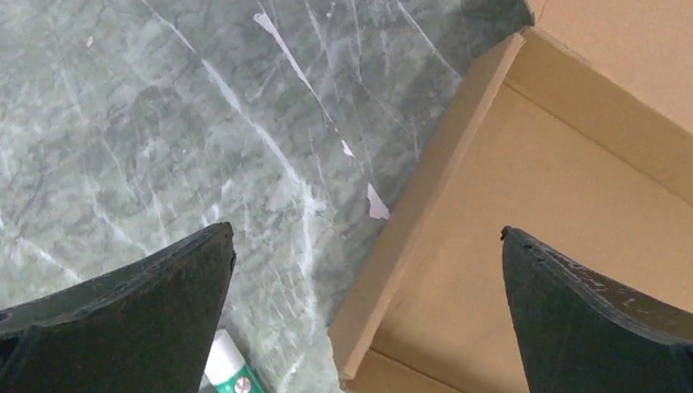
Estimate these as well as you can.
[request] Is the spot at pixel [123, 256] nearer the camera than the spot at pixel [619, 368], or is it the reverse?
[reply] spot at pixel [619, 368]
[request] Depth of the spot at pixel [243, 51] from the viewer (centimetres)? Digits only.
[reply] 26.0
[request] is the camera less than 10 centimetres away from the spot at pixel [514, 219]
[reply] No
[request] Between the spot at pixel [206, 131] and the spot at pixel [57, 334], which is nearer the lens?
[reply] spot at pixel [57, 334]
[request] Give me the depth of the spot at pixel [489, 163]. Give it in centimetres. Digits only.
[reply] 27.8
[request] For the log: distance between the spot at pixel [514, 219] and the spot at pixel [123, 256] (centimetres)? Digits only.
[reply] 22.2
